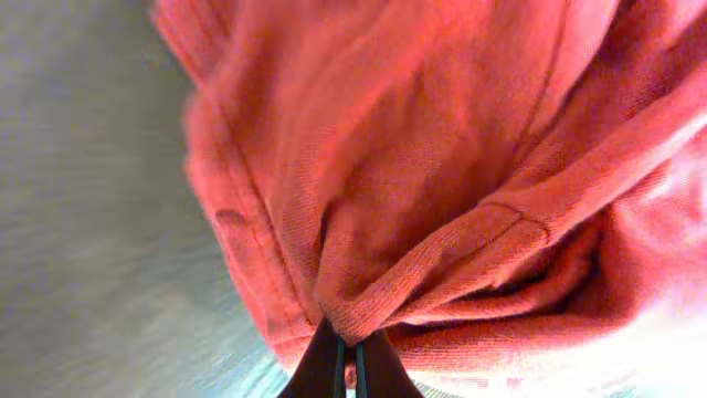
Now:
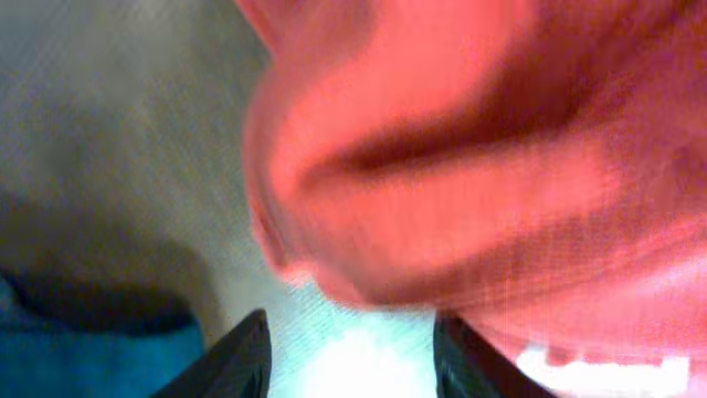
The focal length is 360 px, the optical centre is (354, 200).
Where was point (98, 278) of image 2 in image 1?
out of view
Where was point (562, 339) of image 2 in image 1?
out of view
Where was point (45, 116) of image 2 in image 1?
out of view
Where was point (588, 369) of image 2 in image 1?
out of view
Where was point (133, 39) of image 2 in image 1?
out of view
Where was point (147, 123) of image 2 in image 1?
out of view
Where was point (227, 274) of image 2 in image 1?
out of view
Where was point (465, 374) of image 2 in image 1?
on the gripper
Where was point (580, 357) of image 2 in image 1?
out of view
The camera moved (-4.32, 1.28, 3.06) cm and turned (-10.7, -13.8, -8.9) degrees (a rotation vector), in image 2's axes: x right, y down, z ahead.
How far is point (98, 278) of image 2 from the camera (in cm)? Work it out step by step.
Same point in image 1: out of view, so can't triangulate
Depth ~ 15.9 cm
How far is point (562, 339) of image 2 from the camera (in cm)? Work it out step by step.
Same point in image 1: out of view, so can't triangulate
Depth ~ 9.7 cm
